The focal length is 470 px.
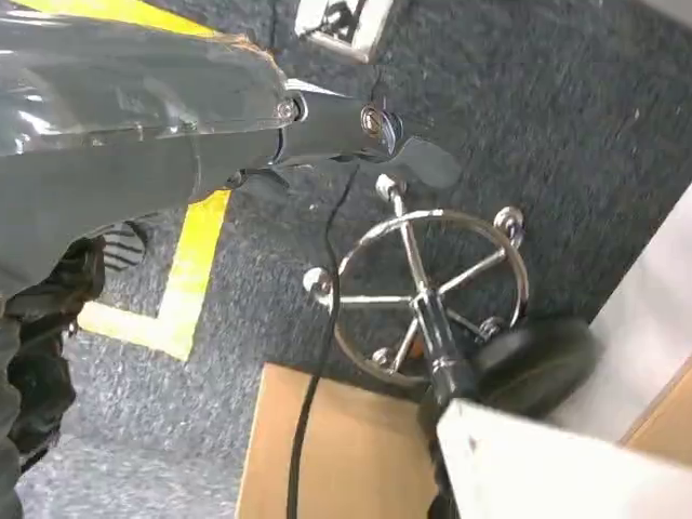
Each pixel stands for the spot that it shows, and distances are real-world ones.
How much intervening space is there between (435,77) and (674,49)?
36.2 cm

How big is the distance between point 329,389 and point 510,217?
45.6cm

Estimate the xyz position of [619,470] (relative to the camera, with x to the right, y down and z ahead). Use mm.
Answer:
(103, 80, 176)

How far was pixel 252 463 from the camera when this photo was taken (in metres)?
0.70

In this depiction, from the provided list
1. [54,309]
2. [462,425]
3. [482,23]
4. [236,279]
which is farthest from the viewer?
[236,279]

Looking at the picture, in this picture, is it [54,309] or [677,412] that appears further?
[677,412]

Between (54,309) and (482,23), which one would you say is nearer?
(54,309)

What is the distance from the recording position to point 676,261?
752mm

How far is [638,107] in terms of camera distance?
73.2 cm

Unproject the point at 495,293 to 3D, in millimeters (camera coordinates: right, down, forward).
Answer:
(273, 62, 859)

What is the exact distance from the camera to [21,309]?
32.8 cm

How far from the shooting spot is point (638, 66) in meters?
0.71

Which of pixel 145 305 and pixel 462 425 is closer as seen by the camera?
pixel 462 425

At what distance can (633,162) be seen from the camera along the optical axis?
76.6cm

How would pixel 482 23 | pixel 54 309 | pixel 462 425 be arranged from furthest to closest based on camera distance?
pixel 482 23
pixel 54 309
pixel 462 425

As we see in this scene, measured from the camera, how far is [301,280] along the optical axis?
83.0cm

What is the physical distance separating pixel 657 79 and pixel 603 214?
8.63 inches

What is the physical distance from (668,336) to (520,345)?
9.51 inches

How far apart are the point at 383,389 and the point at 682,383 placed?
1.613 feet

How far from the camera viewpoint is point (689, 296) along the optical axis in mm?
707

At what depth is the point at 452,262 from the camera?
0.83 m

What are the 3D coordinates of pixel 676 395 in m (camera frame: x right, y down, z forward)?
(0.481, 0.198, 0.680)

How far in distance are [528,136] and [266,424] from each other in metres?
0.62
